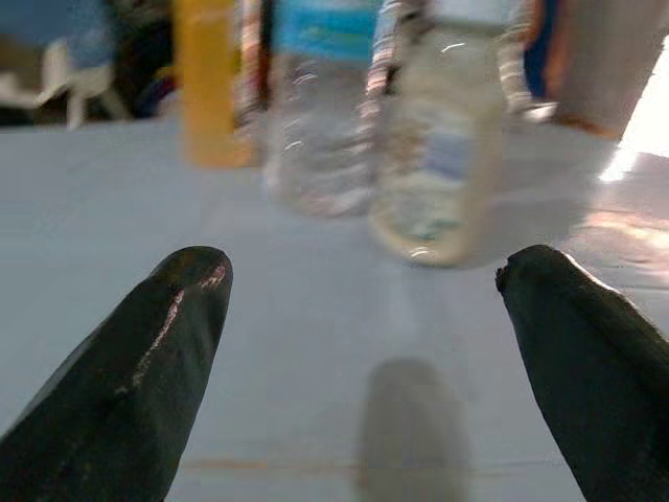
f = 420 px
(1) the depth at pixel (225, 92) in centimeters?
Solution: 29.9 centimeters
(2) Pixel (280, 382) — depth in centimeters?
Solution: 15.4 centimeters
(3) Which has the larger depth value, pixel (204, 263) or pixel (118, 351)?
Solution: pixel (204, 263)
